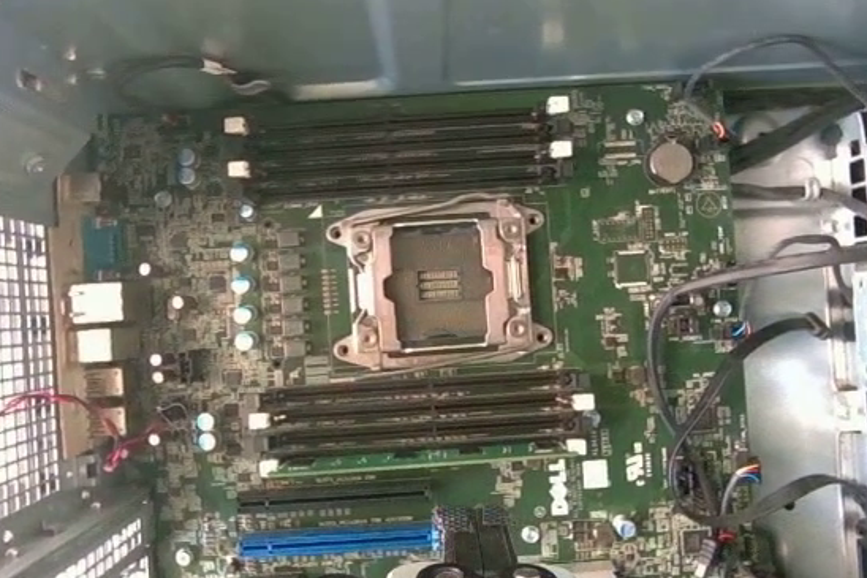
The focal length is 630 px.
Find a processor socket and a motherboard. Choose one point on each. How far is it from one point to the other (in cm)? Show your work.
Processor socket: pixel (439, 273), depth ≈ 29.5 cm
Motherboard: pixel (386, 298), depth ≈ 29.3 cm
Gap in the image plane ≈ 2.7 cm
Depth gap = 29.5 - 29.3 = 0.2 cm
Distance = sqrt(gap in the image plane^2 + depth gap^2) = sqrt(2.7^2 + 0.2^2) = 2.7 cm
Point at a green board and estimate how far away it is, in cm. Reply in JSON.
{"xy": [619, 238], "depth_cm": 29.9}
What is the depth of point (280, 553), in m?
0.29
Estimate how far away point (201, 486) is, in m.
0.30
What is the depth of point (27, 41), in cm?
20.9
